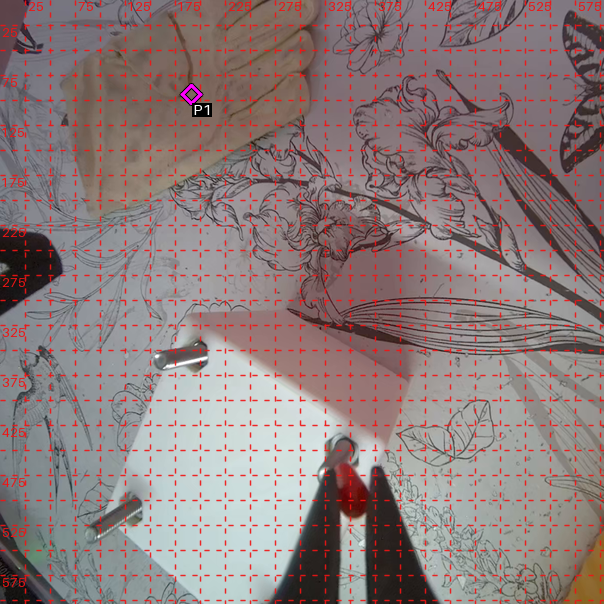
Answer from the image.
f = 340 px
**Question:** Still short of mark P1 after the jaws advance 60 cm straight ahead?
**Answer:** No.

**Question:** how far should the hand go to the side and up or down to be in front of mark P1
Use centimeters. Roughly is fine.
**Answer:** 14 cm to the left, 10 cm up.

